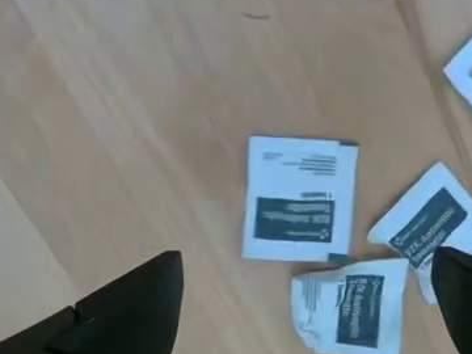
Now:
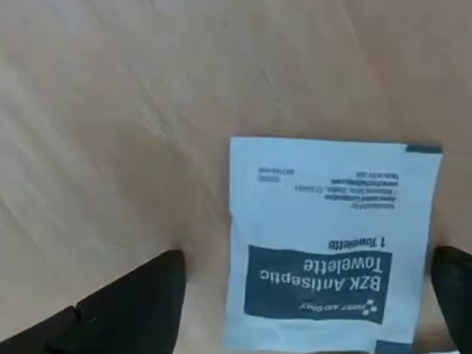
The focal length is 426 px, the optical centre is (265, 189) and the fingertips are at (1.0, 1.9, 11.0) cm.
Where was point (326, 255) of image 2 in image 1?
[299, 201]
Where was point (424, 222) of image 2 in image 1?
[350, 183]
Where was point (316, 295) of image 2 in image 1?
[294, 226]
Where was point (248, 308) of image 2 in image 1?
[256, 234]
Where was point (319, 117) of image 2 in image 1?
[294, 126]
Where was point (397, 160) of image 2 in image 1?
[335, 149]
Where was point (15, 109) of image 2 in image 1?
[134, 119]
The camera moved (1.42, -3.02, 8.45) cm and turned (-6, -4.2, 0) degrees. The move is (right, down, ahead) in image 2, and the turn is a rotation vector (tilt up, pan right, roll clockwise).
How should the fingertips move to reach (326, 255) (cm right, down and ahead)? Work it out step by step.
Same point in image 1: (299, 201)
Lens distortion: small
Corrected for the turn = (299, 201) rotated by (6, 4.2, 0) degrees = (331, 156)
Parallax in y = 156 - 255 = -99 px
Pixels from centre = 156 - 189 = -33 px
Depth = (focal length * move down - pixels from centre * move ahead) / parallax = (426 * (-3.02) - (-33) * 8.45) / (-99) = (-1286.52 - (-278.85)) / (-99) = -1007.67 / (-99) = 10.2 cm
Right of the camera = (x - centre x) * depth / focal length = (326 - 265) * 10.2 / 426 = 1.5 cm
Down from the camera = (y - centre y) * depth / focal length = (255 - 189) * 10.2 / 426 = 1.6 cm
From the fingertips = (right, down, depth) - fingertips = (1.5, 1.6, 10.2) - (1.0, 1.9, 11.0) = (0.5, -0.3, -0.8) cm
Is that point where the fingertips would close? yes
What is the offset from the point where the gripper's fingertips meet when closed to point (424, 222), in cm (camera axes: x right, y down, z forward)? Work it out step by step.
Same point in image 1: (350, 183)
Lens distortion: small
Corrected for the turn = (350, 183) rotated by (6, 4.2, 0) degrees = (384, 138)
Parallax in y = 138 - 222 = -84 px
Pixels from centre = 138 - 189 = -51 px
Depth = (focal length * move down - pixels from centre * move ahead) / parallax = (426 * (-3.02) - (-51) * 8.45) / (-84) = (-1286.52 - (-430.95)) / (-84) = -855.57 / (-84) = 10.2 cm
Right of the camera = (x - centre x) * depth / focal length = (424 - 265) * 10.2 / 426 = 3.8 cm
Down from the camera = (y - centre y) * depth / focal length = (222 - 189) * 10.2 / 426 = 0.8 cm
From the fingertips = (right, down, depth) - fingertips = (3.8, 0.8, 10.2) - (1.0, 1.9, 11.0) = (2.8, -1.1, -0.8) cm
Is that point where the fingertips would close? maybe
